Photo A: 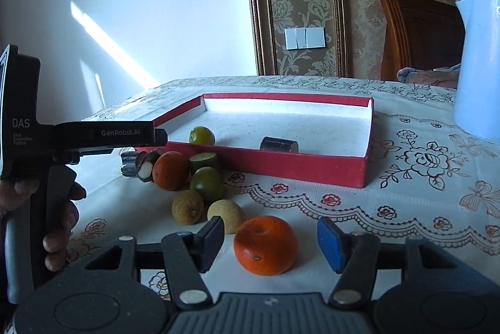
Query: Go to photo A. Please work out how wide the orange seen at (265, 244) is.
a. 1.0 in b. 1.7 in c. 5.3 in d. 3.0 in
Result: b
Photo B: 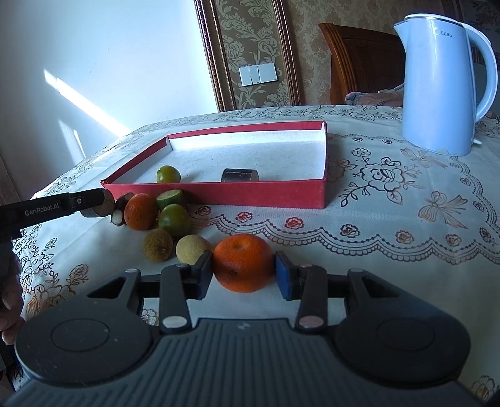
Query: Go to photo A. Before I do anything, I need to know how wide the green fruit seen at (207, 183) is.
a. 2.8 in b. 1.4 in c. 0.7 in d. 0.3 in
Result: b
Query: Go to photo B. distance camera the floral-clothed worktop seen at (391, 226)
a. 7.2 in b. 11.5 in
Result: a
